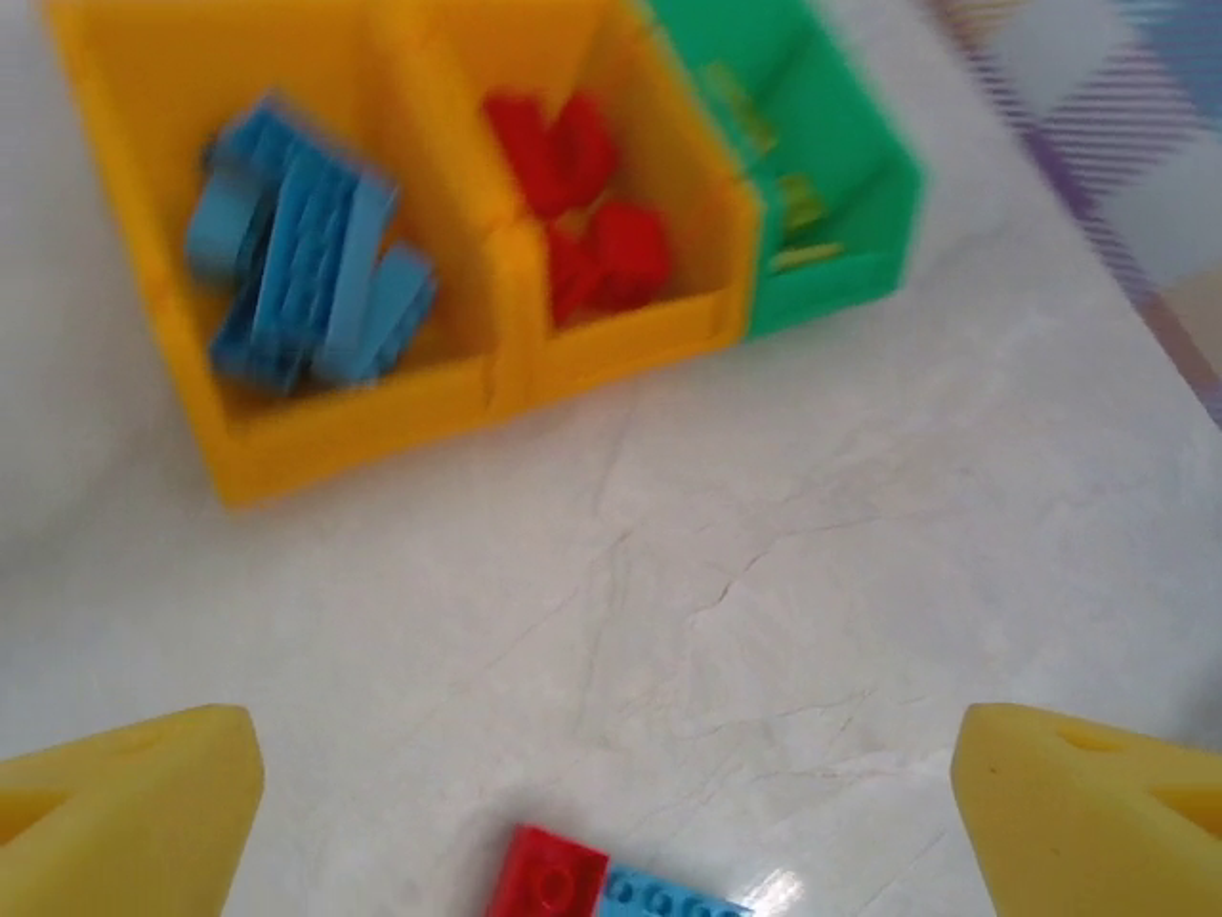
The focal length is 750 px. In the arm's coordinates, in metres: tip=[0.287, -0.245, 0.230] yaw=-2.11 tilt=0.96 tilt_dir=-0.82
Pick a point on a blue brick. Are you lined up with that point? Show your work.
Blue brick: at (634, 889)
Going straight down, the gripper lands at: (391, 797)
Gap right in the image ≈ 0.086 m
Gap up in the image ≈ -0.030 m
Image right, in the arm's axes = (cos(yaw), sin(yaw)) = (cos(-2.11), sin(-2.11)) = (-0.513, -0.858)
Image up, in the arm's axes = (-sin(yaw), cos(yaw)) = (0.858, -0.513)
Move = gap right · image right + gap up · image up = 0.086 · (-0.513, -0.858) + (-0.030) · (0.858, -0.513) = (-0.070, -0.058) m
Goal = tip + move = (0.287, -0.245) + (-0.070, -0.058) = (0.217, -0.303) m
Length of the move = √((-0.070)² + (-0.058)²) = 0.091 m
Lined up (within 0.02 m)? 0.091 ≥ 0.02, so no
